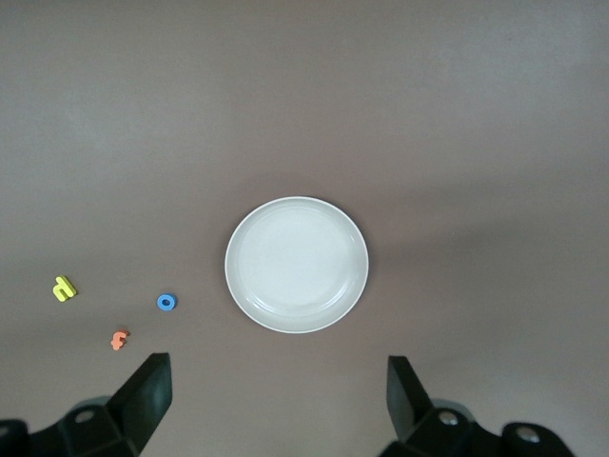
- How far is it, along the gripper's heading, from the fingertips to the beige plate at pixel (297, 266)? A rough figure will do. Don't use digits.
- thirty-six centimetres
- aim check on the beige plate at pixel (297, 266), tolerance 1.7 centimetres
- nope
